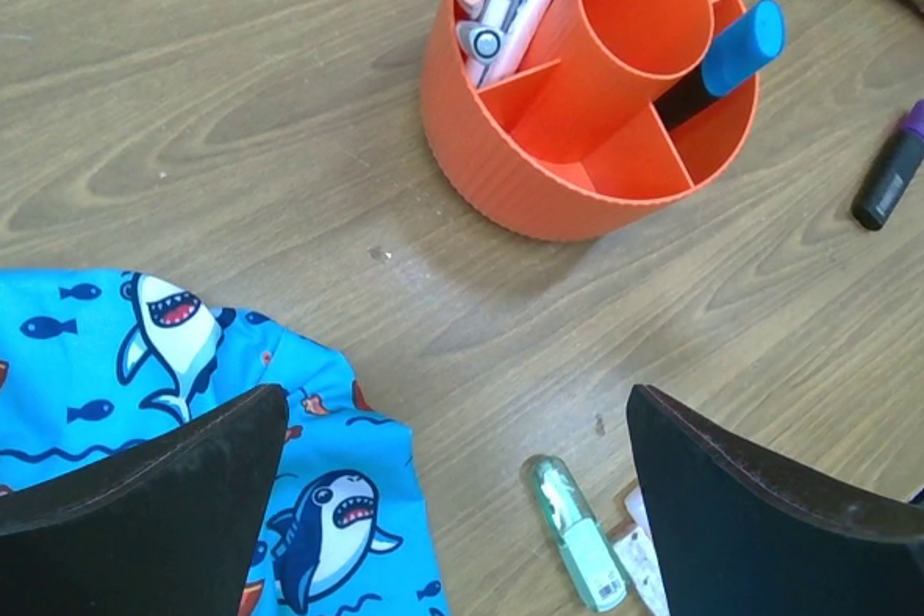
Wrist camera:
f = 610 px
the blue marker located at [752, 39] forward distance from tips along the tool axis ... 16 cm
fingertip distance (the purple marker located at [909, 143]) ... 43 cm
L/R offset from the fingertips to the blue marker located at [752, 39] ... right by 11 cm
